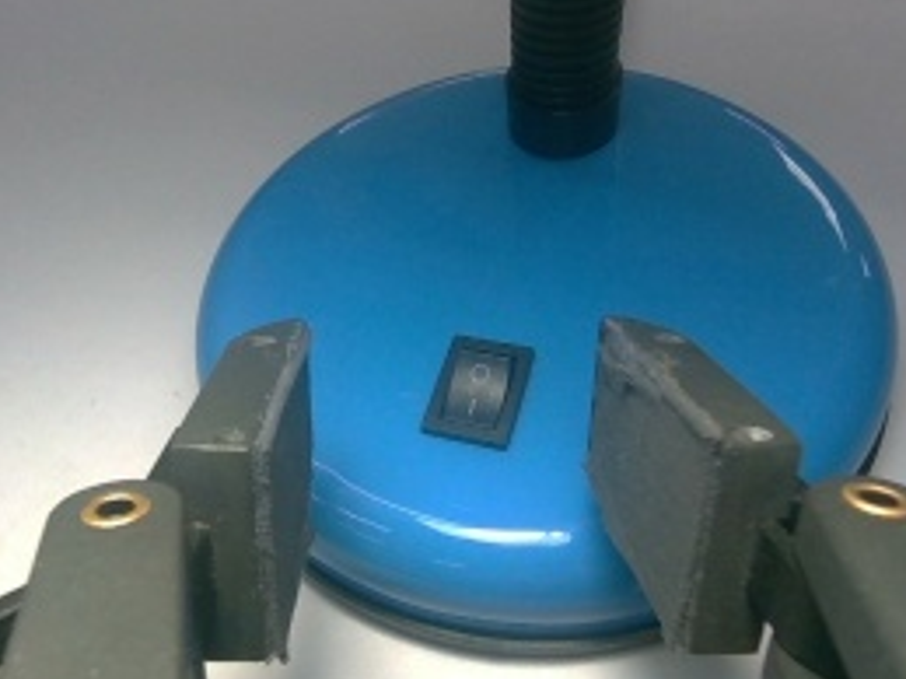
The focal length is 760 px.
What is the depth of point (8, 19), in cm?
29.0
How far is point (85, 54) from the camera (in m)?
0.27
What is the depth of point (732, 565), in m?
0.08
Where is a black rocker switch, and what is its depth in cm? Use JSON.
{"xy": [484, 376], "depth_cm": 13.3}
